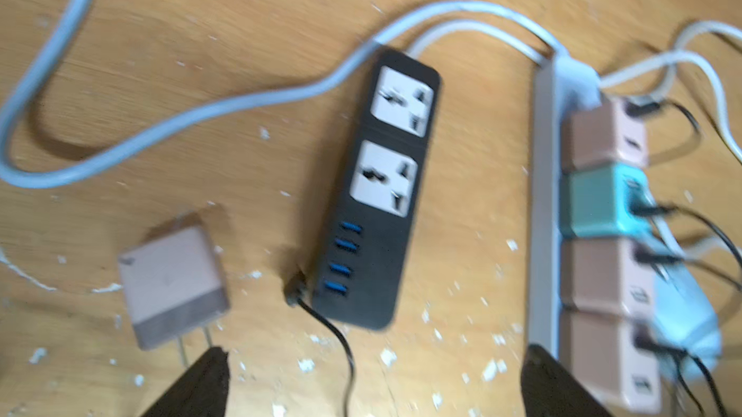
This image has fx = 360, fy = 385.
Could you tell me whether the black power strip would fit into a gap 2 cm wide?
no
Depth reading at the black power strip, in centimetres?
approximately 20.5 cm
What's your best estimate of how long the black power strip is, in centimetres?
approximately 15.5 cm
